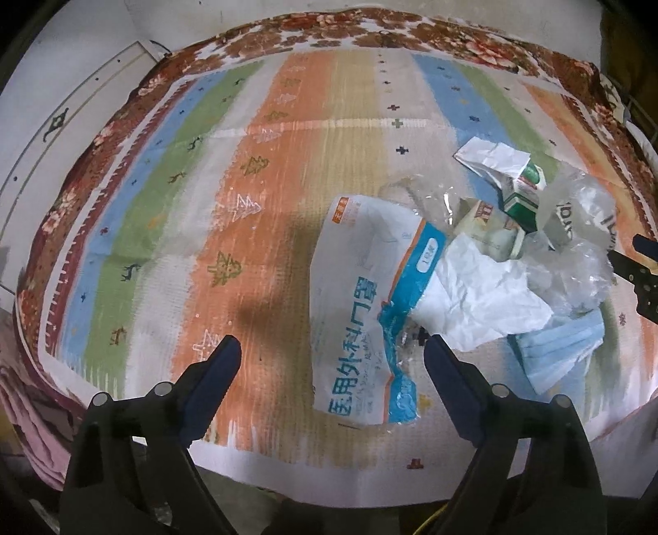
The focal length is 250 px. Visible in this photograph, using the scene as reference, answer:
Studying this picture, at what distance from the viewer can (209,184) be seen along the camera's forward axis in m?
0.302

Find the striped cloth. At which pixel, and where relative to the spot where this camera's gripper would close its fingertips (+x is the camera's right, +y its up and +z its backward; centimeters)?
(263, 206), offset (-7.9, 11.0, -14.4)

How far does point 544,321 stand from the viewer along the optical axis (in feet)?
0.471

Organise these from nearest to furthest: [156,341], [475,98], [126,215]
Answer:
[156,341] < [126,215] < [475,98]

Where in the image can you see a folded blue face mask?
(558,349)

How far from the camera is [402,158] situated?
0.946 feet

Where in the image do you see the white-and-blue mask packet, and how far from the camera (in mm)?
(364, 313), 152 mm

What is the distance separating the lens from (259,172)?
0.299 metres

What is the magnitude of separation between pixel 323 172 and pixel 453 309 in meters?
0.211

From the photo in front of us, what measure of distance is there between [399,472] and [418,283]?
0.521 ft

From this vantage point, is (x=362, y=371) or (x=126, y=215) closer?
(x=362, y=371)

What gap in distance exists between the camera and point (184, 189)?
1.005ft

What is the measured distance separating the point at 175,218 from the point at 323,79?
1.273ft

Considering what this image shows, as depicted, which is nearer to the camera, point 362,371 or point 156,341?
point 362,371

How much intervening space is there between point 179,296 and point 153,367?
84 mm

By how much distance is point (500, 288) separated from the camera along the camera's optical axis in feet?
0.537

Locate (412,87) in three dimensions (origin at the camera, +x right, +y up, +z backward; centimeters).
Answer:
(15.2, 35.3, -36.9)

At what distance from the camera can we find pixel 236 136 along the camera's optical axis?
341 mm

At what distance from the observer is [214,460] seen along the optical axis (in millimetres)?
168

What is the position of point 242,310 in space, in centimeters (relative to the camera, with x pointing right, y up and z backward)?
(-8.5, -3.6, -22.6)
